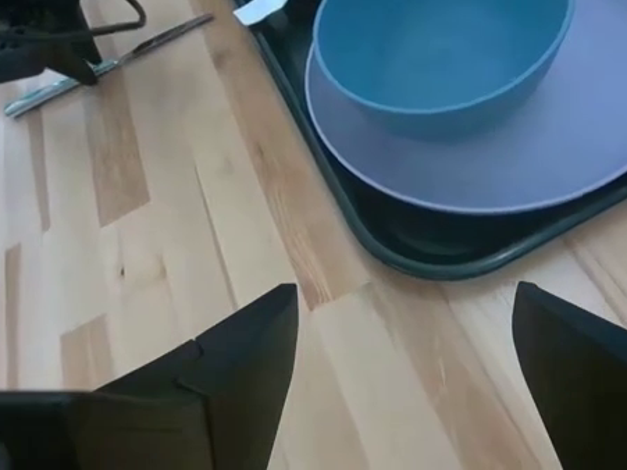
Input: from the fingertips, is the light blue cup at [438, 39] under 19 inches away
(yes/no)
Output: Yes.
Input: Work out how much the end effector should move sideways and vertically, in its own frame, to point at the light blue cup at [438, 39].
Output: 1.8 inches to the right, 2.6 inches up.
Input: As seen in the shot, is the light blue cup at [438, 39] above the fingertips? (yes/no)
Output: Yes.
